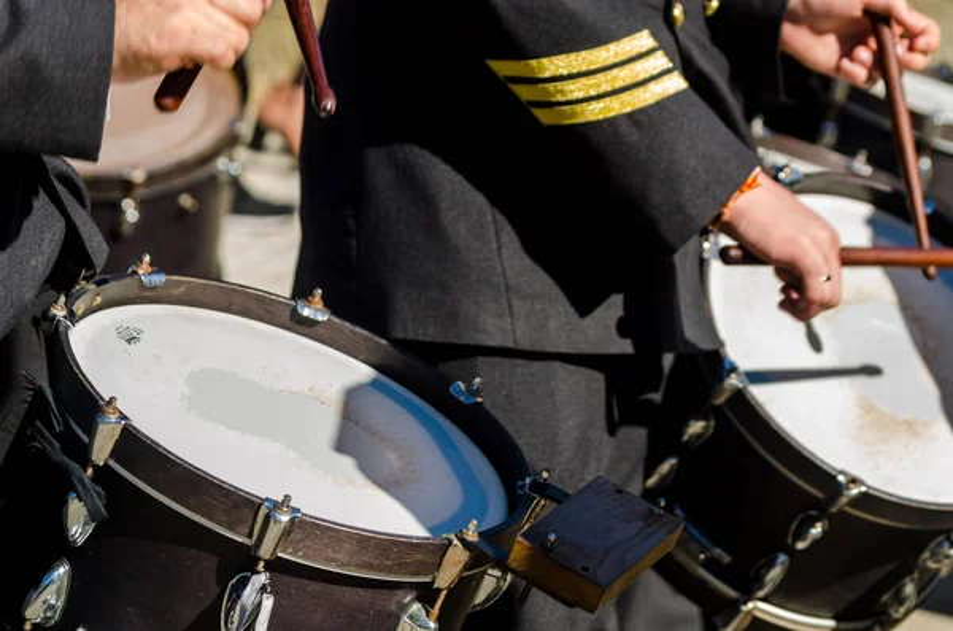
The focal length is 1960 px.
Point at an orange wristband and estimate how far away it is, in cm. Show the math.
Position in the image: (736, 196)
Edges: (709, 229), (761, 170)
Size in the image = sqrt((761 - 709)**2 + (229 - 170)**2) = 79 px
True size ~ 7.0 cm
Depth = focal length * true size / size in the image = 1960 * 7.0 / 79 = 173.7 cm
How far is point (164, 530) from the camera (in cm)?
138.2
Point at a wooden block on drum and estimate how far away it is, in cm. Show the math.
Position in the image: (593, 545)
Edges: (515, 572), (674, 517)
Size in the image = sqrt((674 - 515)**2 + (572 - 517)**2) = 168 px
True size ~ 11.6 cm
Depth = focal length * true size / size in the image = 1960 * 11.6 / 168 = 135.3 cm
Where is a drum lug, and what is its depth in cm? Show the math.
Position in the image: (96, 460)
Edges: (70, 544), (115, 398)
Size in the image = sqrt((115 - 70)**2 + (544 - 398)**2) = 153 px
True size ~ 10.7 cm
Depth = focal length * true size / size in the image = 1960 * 10.7 / 153 = 137.1 cm
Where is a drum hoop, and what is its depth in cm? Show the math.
Position in the image: (240, 503)
Edges: (54, 336), (517, 531)
Size in the image = sqrt((517 - 54)**2 + (531 - 336)**2) = 502 px
True size ~ 35.4 cm
Depth = focal length * true size / size in the image = 1960 * 35.4 / 502 = 138.2 cm
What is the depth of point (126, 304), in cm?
154.3
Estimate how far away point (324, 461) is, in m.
1.481
